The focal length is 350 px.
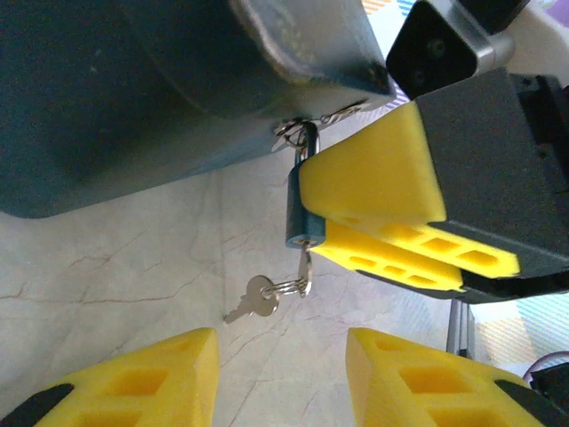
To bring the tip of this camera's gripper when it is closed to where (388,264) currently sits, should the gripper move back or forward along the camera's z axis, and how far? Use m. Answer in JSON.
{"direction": "forward", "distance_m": 0.029}

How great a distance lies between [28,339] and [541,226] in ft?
0.415

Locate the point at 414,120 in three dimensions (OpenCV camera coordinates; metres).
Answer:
(0.036, -0.025, 0.093)

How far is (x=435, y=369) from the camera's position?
0.071 metres

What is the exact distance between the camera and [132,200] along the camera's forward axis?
118mm

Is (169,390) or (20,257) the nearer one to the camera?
(169,390)

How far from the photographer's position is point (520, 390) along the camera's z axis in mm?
62

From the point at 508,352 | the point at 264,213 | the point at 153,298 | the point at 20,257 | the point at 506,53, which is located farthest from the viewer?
the point at 508,352

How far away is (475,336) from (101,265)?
26.53 inches

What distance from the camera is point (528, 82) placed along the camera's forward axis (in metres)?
0.109

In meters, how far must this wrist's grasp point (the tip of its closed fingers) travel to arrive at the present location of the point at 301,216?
0.039

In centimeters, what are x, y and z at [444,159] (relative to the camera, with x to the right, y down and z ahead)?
(4.2, -1.4, 8.9)

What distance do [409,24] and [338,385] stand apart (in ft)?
0.604

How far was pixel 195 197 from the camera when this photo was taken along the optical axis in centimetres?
14.3

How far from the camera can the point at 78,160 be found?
6.9 centimetres

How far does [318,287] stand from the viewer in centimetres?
20.4

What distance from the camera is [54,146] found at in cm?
6.5

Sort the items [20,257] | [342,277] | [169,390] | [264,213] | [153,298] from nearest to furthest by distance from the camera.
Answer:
[169,390] < [20,257] < [153,298] < [264,213] < [342,277]

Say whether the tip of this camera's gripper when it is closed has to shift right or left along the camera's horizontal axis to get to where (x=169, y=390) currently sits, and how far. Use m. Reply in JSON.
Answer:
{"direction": "left", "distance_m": 0.021}

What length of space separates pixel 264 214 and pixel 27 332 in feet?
0.379

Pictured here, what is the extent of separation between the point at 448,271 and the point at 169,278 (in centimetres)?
9.7

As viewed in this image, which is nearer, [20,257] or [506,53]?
[20,257]

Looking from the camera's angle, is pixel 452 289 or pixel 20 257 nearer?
pixel 20 257

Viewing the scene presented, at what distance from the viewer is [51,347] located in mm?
84

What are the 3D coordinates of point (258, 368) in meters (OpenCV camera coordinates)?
(-0.009, 0.063, 0.141)

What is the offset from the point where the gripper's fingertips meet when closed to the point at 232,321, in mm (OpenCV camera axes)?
(-19, 7, 45)
